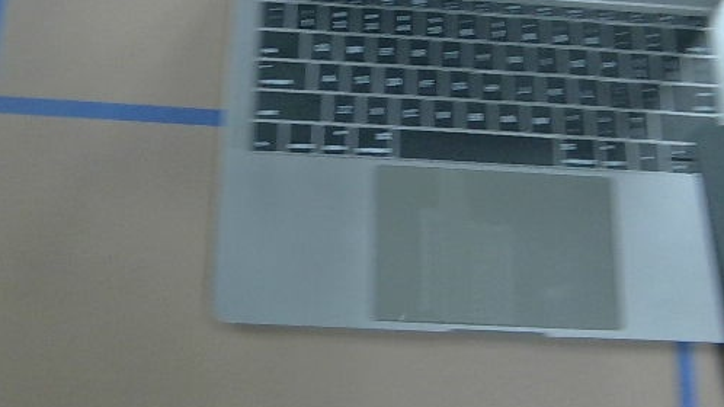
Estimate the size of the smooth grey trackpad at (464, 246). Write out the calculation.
True size ≈ 13.4 cm
Edge pixels: (377, 242), (614, 253)
Apparent size = √((614 − 377)² + (253 − 242)²) = 237 px
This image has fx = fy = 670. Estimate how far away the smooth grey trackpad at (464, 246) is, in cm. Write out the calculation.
Depth = focal length × true size ÷ apparent size = 670 × 13.4 ÷ 237 = 37.9 cm
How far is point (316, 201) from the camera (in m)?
0.372
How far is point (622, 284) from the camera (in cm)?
37.8
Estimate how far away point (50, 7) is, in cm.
39.3
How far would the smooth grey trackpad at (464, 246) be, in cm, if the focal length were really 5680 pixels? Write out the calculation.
Depth = focal length × true size ÷ apparent size = 5680 × 13.4 ÷ 237 = 321.1 cm
